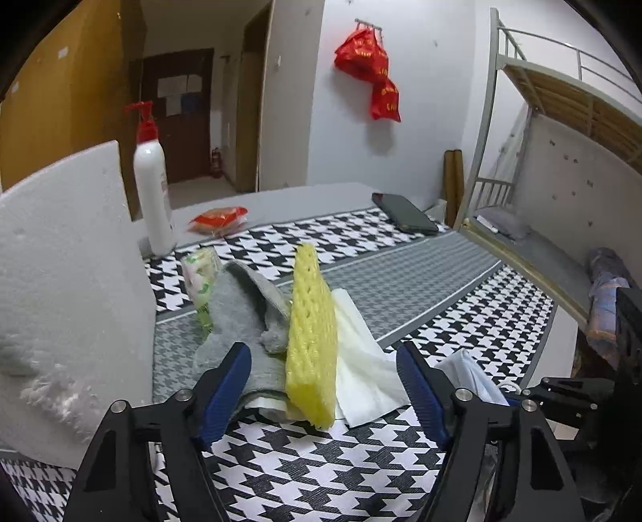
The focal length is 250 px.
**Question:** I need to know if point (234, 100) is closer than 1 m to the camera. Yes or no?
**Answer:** no

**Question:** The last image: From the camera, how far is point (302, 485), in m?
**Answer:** 0.108

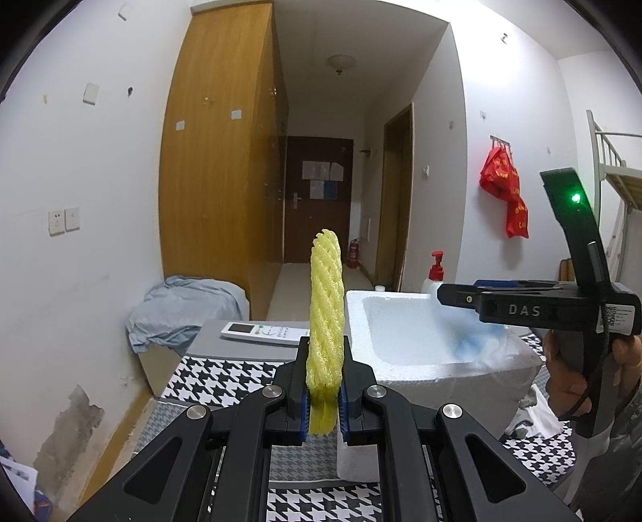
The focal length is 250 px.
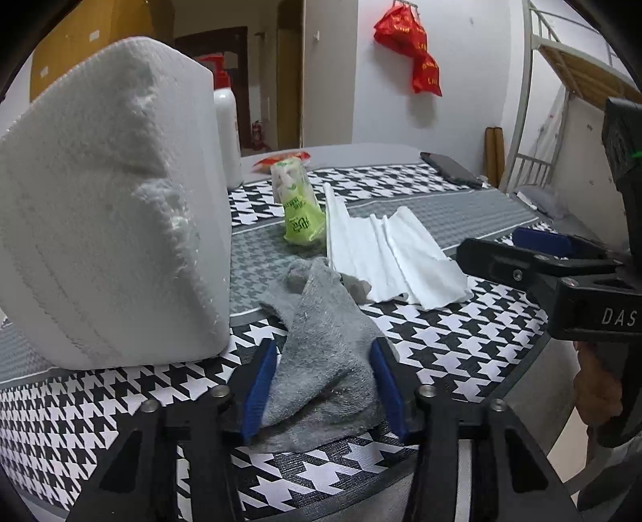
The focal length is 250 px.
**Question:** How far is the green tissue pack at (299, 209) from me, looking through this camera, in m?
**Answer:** 0.192

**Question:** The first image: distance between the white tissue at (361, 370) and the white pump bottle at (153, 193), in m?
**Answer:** 0.284

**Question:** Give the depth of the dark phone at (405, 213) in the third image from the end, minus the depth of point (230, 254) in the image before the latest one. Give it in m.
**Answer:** -0.949

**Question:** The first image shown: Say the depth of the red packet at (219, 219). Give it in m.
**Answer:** 0.318

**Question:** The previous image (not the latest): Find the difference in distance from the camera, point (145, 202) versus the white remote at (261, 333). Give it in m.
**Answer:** 0.596

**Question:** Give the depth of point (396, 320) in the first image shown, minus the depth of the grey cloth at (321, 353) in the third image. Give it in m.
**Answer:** 0.123

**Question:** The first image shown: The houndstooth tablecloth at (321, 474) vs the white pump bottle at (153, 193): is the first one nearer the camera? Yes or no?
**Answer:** yes

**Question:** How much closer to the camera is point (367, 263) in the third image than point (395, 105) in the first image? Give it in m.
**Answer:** 0.986

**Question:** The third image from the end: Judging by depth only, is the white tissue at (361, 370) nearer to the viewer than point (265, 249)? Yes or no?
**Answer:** yes

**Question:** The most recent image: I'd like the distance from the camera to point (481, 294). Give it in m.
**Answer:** 0.179

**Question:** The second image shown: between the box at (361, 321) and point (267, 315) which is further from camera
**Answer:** point (267, 315)

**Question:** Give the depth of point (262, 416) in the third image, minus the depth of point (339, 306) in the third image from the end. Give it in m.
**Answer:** -0.127

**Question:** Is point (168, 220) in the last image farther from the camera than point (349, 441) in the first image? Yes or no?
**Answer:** no

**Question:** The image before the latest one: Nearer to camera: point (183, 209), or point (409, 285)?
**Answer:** point (183, 209)

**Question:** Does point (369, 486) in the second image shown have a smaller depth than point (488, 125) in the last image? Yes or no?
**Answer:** yes

